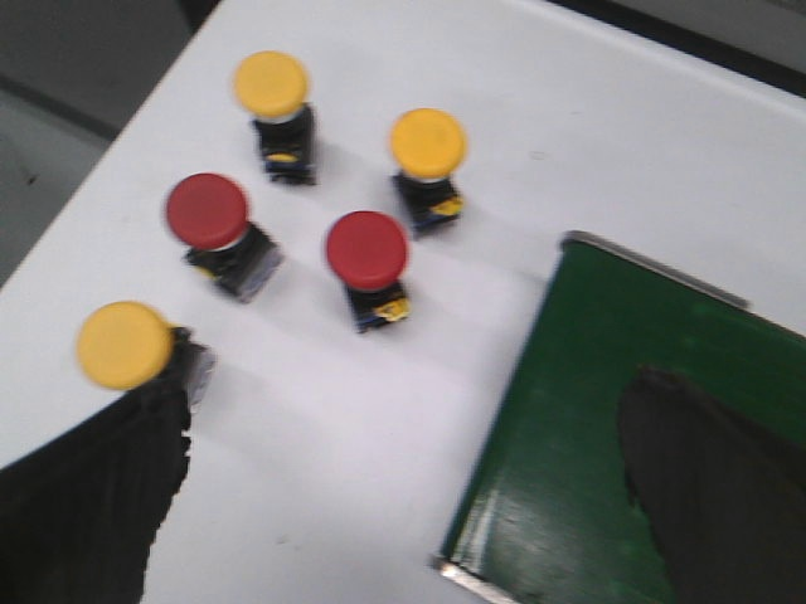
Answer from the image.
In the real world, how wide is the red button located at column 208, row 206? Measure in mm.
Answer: 35 millimetres.
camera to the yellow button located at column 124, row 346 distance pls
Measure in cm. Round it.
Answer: 25 centimetres.
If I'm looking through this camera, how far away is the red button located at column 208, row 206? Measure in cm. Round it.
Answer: 28 centimetres.
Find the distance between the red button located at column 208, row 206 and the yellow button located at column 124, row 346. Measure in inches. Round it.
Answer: 3 inches.
